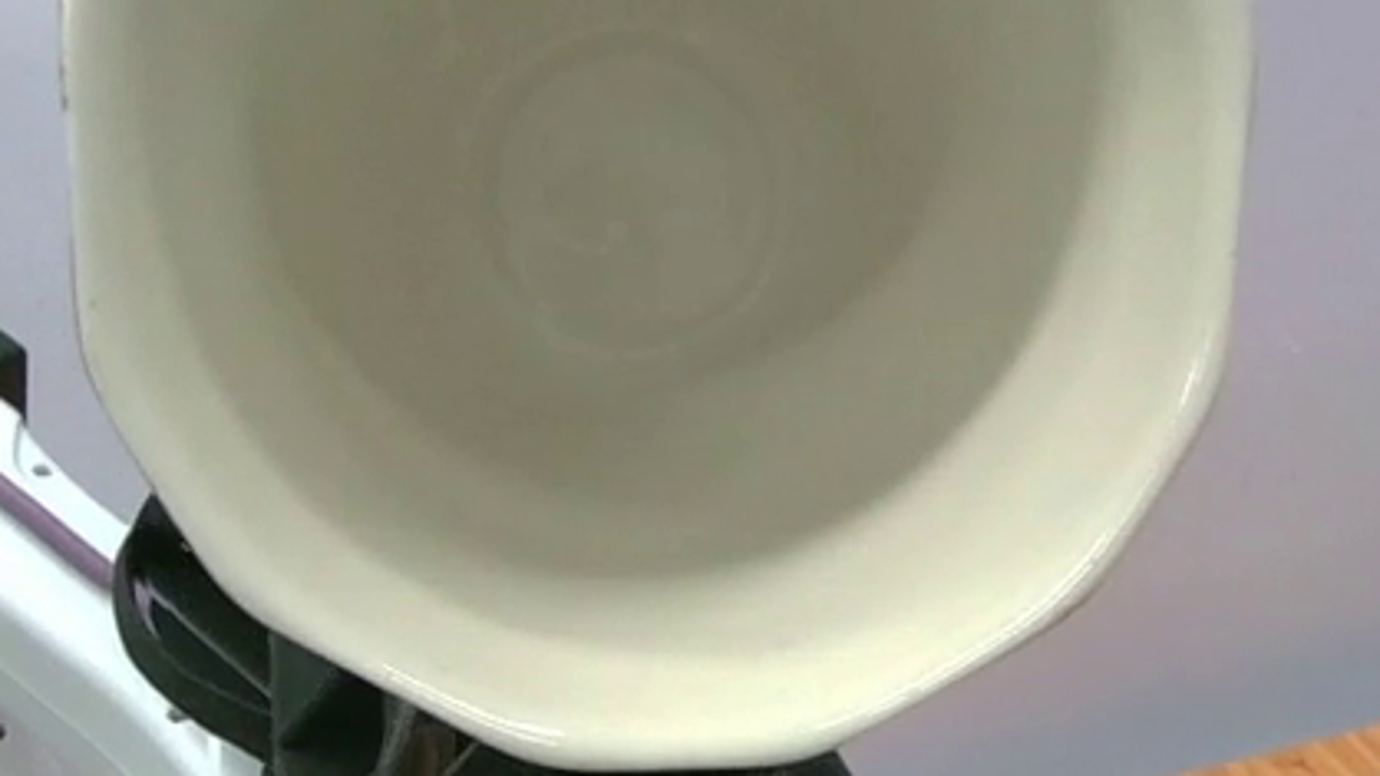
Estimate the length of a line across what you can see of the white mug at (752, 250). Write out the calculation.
Actual size ≈ 8.2 cm
Edge pixels: (77, 250), (1233, 250)
Size in the image = 1233 - 77 = 1156 px
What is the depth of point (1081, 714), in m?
0.833
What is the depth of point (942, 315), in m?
0.130
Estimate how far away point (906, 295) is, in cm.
13.4
